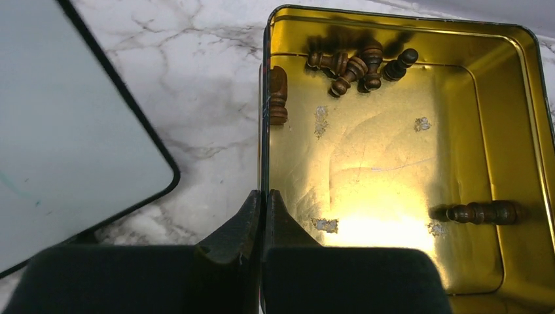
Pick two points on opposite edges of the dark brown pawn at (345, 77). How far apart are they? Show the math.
True span ≈ 2.9 cm
Endpoints: (332, 91), (363, 60)
Span in the image = √((363 − 332)² + (91 − 60)²) = 44 px
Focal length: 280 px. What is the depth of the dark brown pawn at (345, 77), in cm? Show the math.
Depth = focal length × true span / span in the image = 280 × 2.9 / 44 = 18.5 cm
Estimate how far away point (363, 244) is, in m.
0.19
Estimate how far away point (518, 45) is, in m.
0.18
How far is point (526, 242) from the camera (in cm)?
17.9
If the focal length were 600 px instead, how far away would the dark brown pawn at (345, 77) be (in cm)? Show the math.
Depth = focal length × true span / span in the image = 600 × 2.9 / 44 = 39.5 cm
